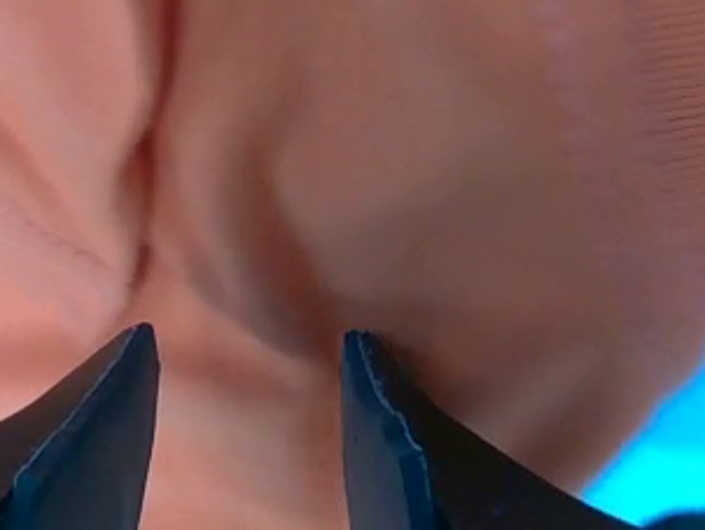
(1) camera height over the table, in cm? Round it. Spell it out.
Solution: twelve centimetres
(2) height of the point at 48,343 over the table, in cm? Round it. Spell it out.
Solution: zero centimetres
